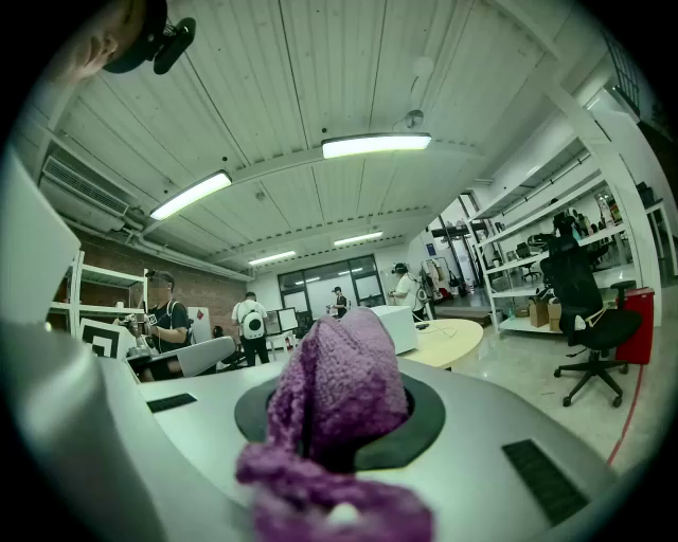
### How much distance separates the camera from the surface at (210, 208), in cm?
Approx. 201.4 centimeters

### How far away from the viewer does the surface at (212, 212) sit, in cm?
Approx. 211.5 centimeters

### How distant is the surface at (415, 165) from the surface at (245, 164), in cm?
Approx. 247.6 centimeters

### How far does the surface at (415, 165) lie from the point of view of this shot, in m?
Approx. 2.175 meters

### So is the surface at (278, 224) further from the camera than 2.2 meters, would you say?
Yes

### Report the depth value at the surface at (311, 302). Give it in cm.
Approx. 535.1 centimeters

